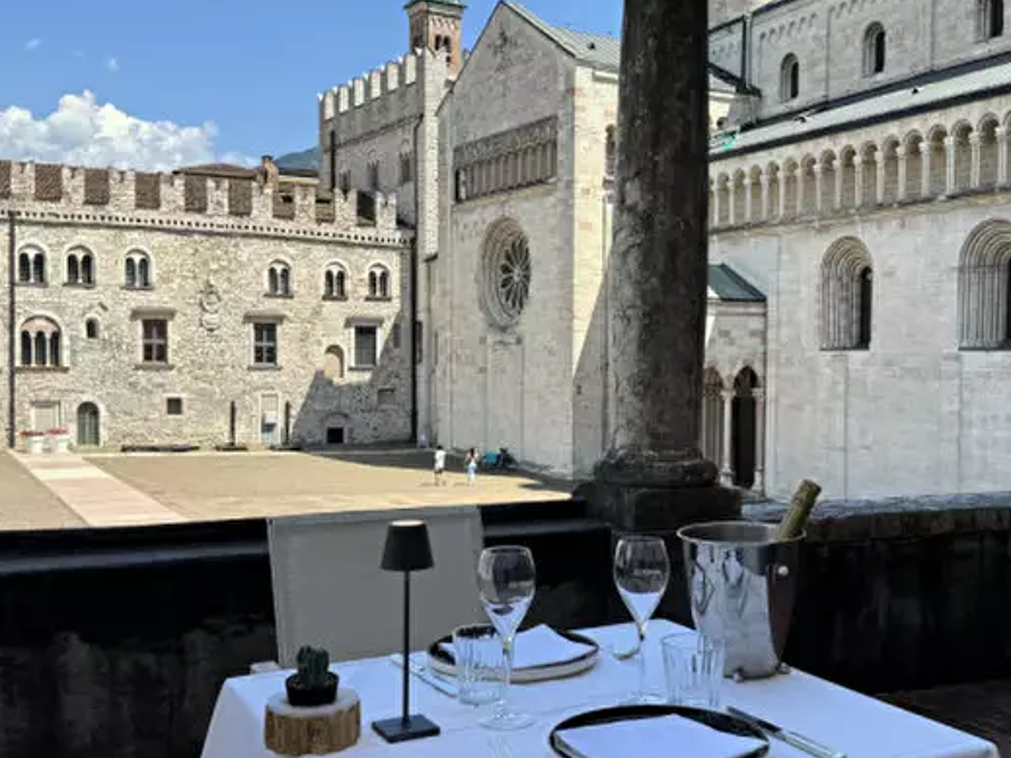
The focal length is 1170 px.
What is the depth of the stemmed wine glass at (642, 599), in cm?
246.9
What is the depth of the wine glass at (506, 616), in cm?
224.8
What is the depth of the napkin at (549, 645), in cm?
257.4
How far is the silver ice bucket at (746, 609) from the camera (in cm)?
241.0
